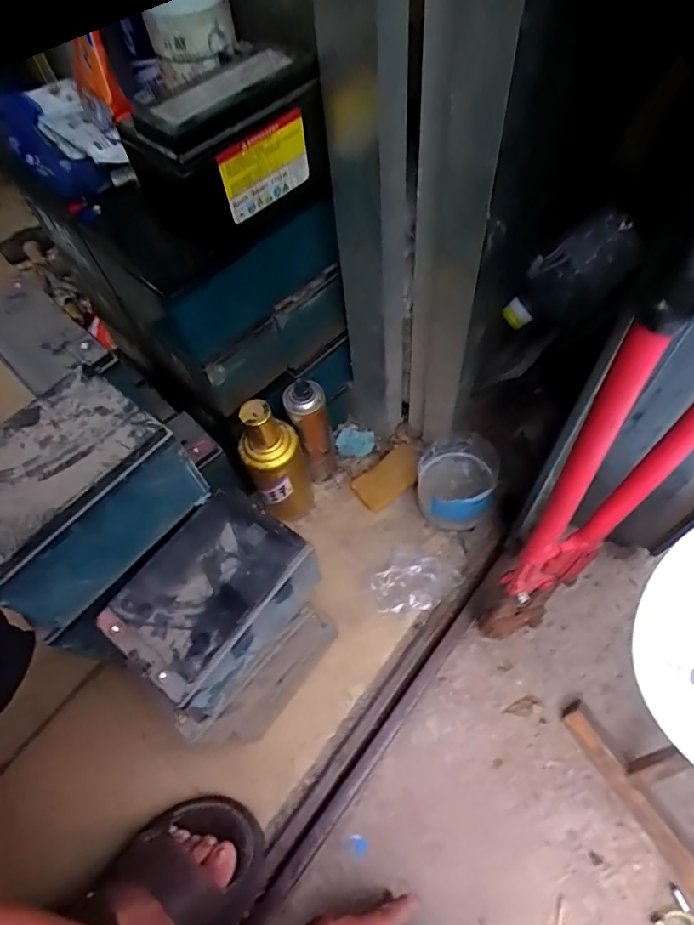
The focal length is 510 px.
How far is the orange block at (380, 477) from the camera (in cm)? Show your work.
Edge pixels: (359, 500), (417, 453)
Real size ≈ 10.7 cm
Apparent size = √((417 - 359)² + (500 - 453)²) = 75 px
Depth = focal length × real size / apparent size = 510 × 10.7 / 75 = 72.8 cm
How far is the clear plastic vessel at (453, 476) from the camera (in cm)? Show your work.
Edge pixels: (458, 434), (458, 531)
Real size ≈ 12.9 cm
Apparent size = 531 - 434 = 97 px
Depth = focal length × real size / apparent size = 510 × 12.9 / 97 = 67.8 cm
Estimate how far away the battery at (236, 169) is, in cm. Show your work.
Edge pixels: (133, 171), (320, 85)
Real size ≈ 17.5 cm
Apparent size = √((320 - 133)² + (171 - 85)²) = 206 px
Depth = focal length × real size / apparent size = 510 × 17.5 / 206 = 43.3 cm
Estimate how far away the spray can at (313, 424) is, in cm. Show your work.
Edge pixels: (297, 379), (330, 478)
Real size ≈ 14.0 cm
Apparent size = √((330 - 297)² + (478 - 379)²) = 104 px
Depth = focal length × real size / apparent size = 510 × 14.0 / 104 = 68.7 cm
